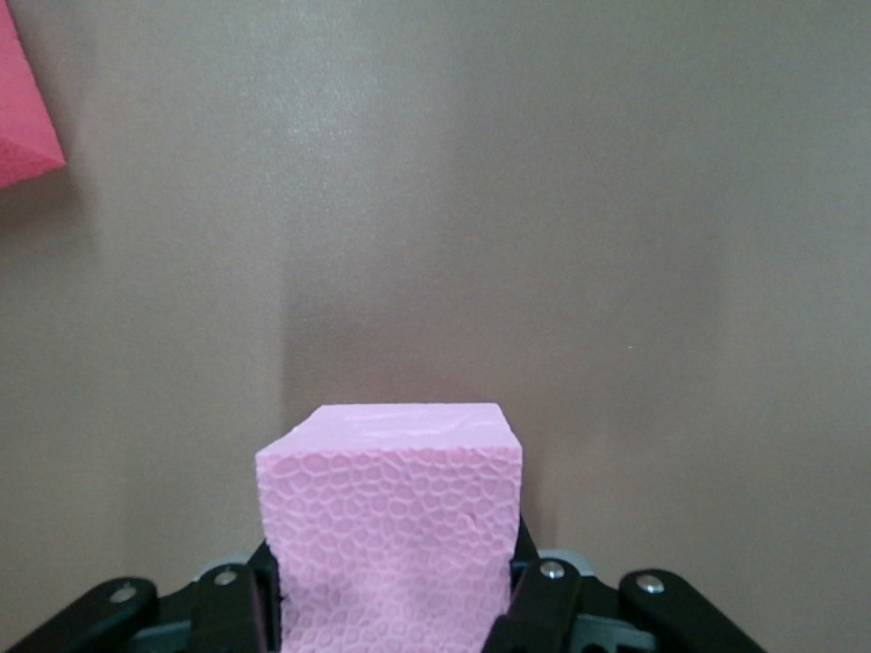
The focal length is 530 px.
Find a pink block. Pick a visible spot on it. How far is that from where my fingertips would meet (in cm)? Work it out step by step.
Where the fingertips would meet: at (404, 520), depth ≈ 16.4 cm
Pink block: at (391, 499), depth ≈ 11.7 cm
Ahead = object depth − fingertip depth = 11.7 − 16.4 = -4.7 cm
Right of the fingertips ≈ 0.0 cm
Down from the fingertips ≈ -2.2 cm
Total distance = √(ahead² + right² + down²) = √((-4.7)² + 0.0² + (-2.2)²) = 5.2 cm
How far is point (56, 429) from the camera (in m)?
0.182
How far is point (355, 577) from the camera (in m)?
0.118
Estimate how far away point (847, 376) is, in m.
0.184
